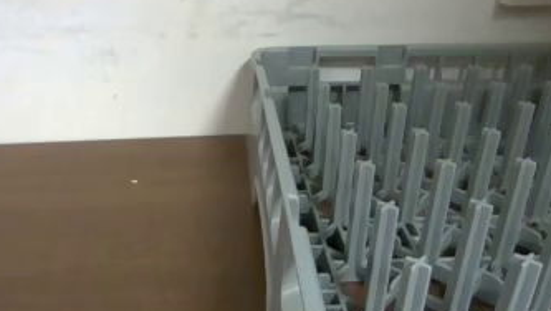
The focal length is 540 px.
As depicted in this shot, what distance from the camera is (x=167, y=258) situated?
40.8 cm

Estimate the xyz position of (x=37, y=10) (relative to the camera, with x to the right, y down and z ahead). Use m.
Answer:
(-0.243, -0.147, 0.541)

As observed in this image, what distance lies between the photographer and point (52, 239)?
42.9 centimetres

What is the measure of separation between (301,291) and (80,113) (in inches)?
17.87

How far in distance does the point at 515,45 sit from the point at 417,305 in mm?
424

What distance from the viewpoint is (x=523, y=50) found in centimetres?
59.2

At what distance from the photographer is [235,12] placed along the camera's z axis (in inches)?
22.41

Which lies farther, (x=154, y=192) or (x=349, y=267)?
(x=154, y=192)

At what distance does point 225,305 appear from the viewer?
36.3 cm

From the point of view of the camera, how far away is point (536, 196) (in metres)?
0.451

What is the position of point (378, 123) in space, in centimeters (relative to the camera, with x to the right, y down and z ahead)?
(10.8, -3.3, 58.6)

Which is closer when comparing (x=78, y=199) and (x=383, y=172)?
(x=78, y=199)

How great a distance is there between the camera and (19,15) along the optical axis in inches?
21.30

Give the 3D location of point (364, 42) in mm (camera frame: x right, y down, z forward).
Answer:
(96, -123, 604)

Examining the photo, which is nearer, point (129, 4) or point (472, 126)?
point (129, 4)

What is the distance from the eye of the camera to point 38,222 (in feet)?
1.475

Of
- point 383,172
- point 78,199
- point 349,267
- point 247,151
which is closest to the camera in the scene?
point 349,267

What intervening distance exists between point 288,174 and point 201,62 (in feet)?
1.046

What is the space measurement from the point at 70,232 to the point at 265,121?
0.640 ft

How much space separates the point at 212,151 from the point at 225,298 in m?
0.243

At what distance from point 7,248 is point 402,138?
0.394 m

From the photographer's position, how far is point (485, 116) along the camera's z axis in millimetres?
587

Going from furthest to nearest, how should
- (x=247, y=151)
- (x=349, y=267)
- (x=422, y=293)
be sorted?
(x=247, y=151)
(x=349, y=267)
(x=422, y=293)
